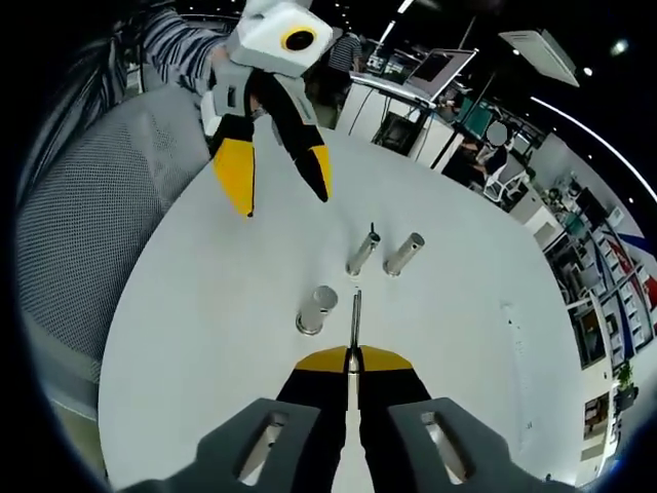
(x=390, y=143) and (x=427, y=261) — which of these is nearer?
(x=427, y=261)

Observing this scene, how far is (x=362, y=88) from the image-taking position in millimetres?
1571

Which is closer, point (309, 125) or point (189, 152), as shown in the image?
point (309, 125)

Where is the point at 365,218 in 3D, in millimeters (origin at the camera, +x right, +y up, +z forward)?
(38, 52, 338)

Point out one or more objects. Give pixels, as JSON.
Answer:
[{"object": "cotter pin", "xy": [354, 313]}]

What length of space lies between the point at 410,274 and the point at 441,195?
0.315 metres

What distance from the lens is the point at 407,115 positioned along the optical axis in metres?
1.660

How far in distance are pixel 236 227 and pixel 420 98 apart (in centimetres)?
58.8

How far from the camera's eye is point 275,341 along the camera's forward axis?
0.186 meters

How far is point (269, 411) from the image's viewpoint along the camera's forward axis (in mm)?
51

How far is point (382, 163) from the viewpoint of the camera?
0.487 m

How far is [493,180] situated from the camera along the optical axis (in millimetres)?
1924

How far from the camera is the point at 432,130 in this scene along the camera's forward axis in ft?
5.506

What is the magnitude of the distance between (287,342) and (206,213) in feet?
0.636

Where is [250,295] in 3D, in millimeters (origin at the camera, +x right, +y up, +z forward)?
(-92, -45, 205)

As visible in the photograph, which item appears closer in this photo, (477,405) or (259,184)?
(477,405)

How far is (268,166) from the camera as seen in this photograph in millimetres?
341

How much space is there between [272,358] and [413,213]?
0.345 m
